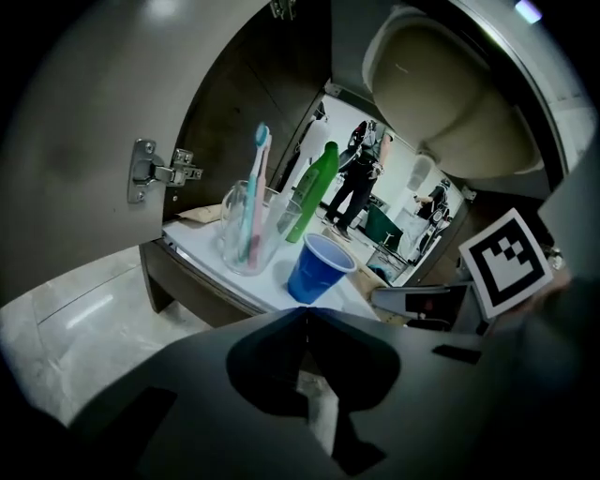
What depth would a depth sensor at the camera report for point x=203, y=232?
186 millimeters
What depth would a depth sensor at the camera report for point x=402, y=148?
2898 millimeters
What depth would a depth sensor at the camera report for point x=194, y=239?
166 millimeters
What depth would a depth sensor at the camera report for point x=432, y=247?
529 millimeters
What depth would a depth sensor at the camera report for point x=201, y=317?
155 millimeters
What depth would a depth sensor at the camera report for point x=397, y=232?
2645 millimeters
